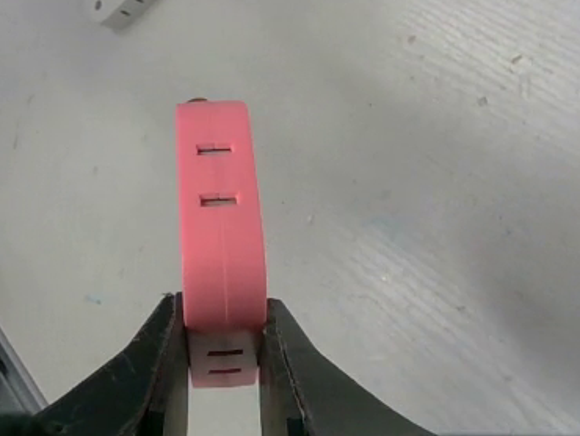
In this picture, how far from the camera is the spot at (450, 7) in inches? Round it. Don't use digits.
Ten inches
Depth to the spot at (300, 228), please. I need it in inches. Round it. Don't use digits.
Eleven inches
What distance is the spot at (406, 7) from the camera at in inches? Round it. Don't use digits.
Ten inches
